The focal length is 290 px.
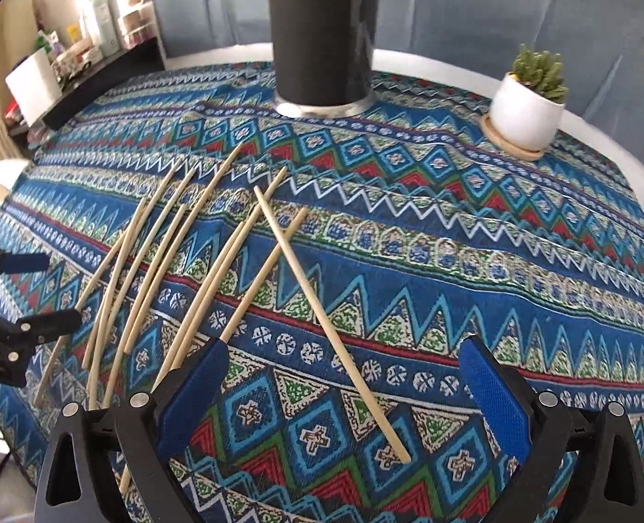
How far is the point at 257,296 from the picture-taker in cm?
16.2

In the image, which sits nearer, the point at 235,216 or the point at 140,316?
the point at 140,316

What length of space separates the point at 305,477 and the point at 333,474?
0.01 metres

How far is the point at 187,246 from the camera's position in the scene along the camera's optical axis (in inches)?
7.15

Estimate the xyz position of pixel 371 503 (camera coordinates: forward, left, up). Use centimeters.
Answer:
(9.9, -2.1, -11.6)

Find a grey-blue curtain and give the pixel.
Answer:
(479,11)

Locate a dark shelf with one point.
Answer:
(104, 76)

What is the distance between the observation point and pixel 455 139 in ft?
0.78

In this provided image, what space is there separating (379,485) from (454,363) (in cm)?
7.6

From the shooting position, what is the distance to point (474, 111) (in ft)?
0.90

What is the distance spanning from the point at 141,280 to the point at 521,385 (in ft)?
0.70

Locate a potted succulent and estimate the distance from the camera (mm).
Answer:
(529, 100), 184 mm

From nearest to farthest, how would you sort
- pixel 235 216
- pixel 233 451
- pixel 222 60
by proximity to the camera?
pixel 233 451, pixel 235 216, pixel 222 60

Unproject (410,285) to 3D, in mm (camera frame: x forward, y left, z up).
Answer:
(162, -52, -14)

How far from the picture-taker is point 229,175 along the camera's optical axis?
219 millimetres

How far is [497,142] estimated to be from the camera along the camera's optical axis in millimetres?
238

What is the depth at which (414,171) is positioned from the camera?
21.4 cm

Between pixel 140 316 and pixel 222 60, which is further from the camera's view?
pixel 222 60

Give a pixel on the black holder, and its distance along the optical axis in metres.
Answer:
(323, 39), 0.195 metres

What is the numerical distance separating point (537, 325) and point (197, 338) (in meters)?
0.21

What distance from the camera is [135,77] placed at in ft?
1.44

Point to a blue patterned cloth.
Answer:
(434, 239)
